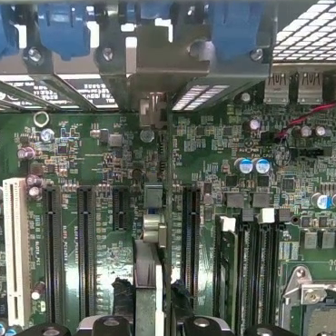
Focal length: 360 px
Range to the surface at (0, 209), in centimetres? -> Approx. 19.9 cm
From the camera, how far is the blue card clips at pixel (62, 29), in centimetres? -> Approx. 8.6 cm
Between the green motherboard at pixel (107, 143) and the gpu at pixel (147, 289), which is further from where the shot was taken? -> The green motherboard
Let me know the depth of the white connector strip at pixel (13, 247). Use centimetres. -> Approx. 19.7 cm
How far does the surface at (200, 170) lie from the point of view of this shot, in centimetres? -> Approx. 21.3 cm
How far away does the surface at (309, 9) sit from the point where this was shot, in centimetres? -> Approx. 11.0 cm
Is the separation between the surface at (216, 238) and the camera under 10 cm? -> No
